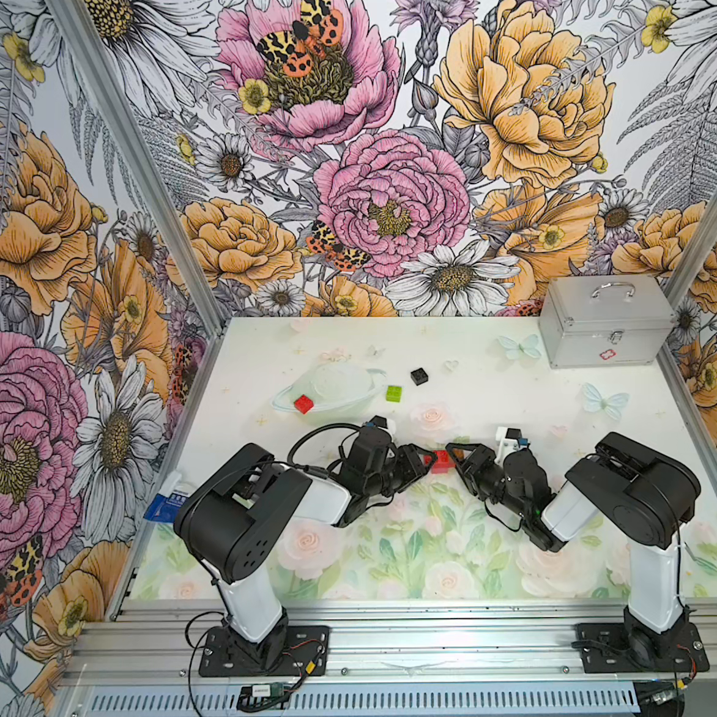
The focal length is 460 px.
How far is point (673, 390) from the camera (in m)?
1.135
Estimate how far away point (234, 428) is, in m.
1.034
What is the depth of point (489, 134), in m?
0.904
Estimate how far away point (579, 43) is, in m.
0.793
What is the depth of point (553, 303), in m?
1.106
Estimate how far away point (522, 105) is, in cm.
86.4
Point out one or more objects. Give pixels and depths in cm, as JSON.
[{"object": "small red lego brick", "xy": [303, 403], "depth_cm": 106.6}, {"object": "silver metal case", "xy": [605, 320], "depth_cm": 105.3}, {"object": "aluminium front rail", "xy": [371, 642], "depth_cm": 113.8}]
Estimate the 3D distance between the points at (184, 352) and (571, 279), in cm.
96.9
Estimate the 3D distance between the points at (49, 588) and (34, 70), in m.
0.776
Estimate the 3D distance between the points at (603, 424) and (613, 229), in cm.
44.7
